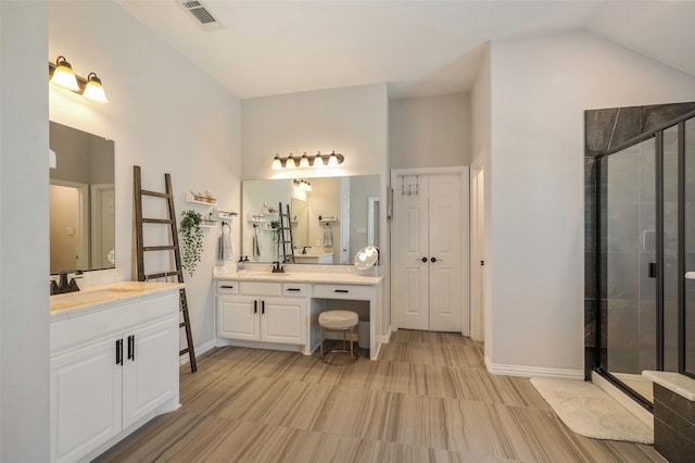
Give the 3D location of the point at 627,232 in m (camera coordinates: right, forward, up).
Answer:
(2.36, 2.53, 0.00)

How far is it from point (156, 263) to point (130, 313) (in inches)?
37.8

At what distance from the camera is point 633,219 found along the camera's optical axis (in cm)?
252

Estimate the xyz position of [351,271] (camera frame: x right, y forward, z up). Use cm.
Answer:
(5, 358, -47)

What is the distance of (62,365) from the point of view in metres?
1.48

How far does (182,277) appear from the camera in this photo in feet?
9.54

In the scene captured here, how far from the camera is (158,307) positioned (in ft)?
6.68

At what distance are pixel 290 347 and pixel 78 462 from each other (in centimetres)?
192

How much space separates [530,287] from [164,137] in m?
3.65

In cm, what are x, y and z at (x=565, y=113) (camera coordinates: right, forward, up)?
(196, 268, 106)

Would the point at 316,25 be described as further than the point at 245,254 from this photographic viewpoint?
No

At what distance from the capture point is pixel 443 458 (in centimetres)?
173

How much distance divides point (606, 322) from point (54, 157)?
4269mm

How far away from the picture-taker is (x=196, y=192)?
315 cm

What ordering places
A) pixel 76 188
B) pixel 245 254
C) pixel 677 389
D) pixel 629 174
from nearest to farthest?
pixel 677 389, pixel 76 188, pixel 629 174, pixel 245 254

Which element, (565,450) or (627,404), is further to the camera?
(627,404)

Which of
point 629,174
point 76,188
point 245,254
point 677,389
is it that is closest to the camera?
point 677,389

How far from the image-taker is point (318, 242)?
3.70 m

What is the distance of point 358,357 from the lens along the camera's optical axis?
3.16 m

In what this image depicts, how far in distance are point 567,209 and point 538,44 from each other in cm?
154

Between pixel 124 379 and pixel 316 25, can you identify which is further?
pixel 316 25

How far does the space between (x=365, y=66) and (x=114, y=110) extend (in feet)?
7.68

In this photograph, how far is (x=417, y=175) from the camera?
406 cm
